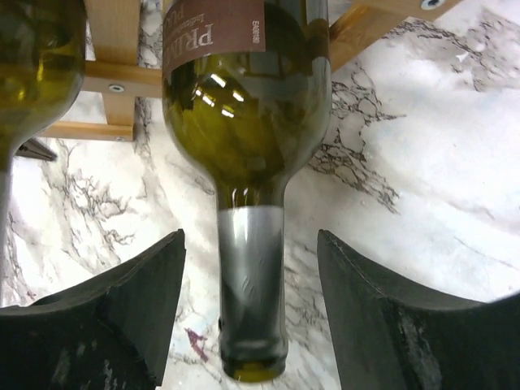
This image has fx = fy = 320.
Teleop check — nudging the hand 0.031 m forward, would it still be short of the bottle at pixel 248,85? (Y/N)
N

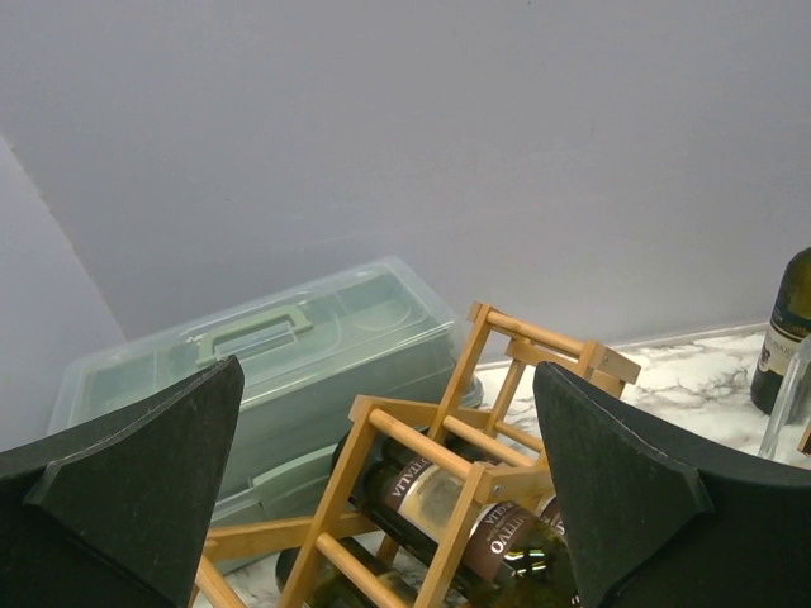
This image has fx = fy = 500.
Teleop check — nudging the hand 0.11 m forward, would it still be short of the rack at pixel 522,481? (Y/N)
N

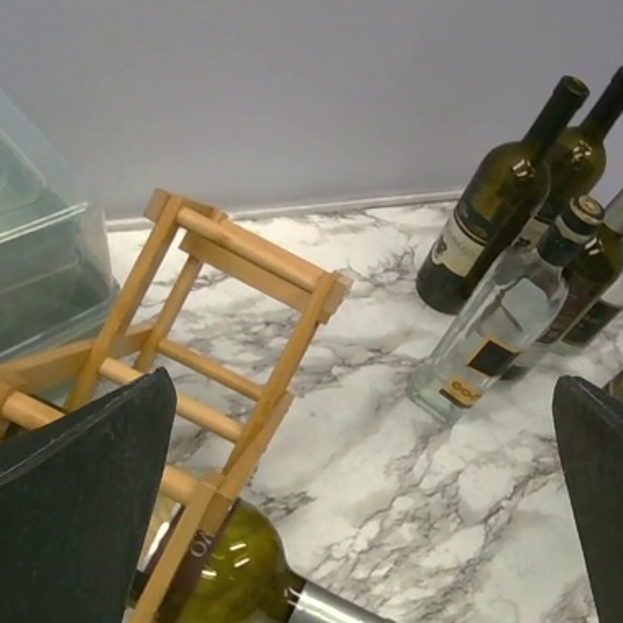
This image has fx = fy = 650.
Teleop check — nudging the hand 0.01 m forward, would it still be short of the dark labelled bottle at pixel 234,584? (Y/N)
Y

